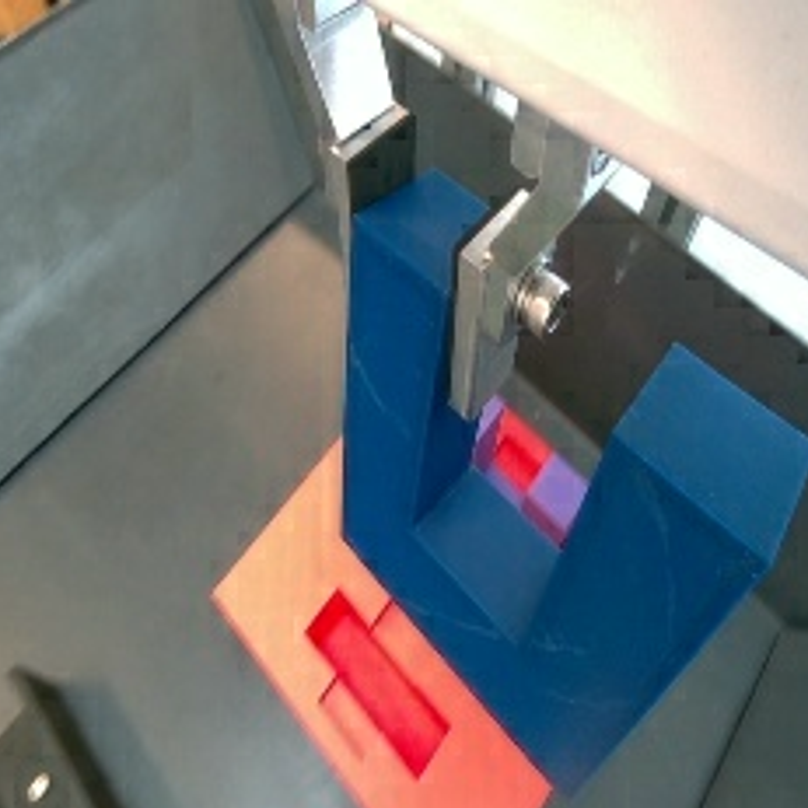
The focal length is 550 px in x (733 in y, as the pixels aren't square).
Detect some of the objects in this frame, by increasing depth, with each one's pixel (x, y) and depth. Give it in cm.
purple block: [554, 498]; 34.4 cm
purple block: [491, 417]; 36.5 cm

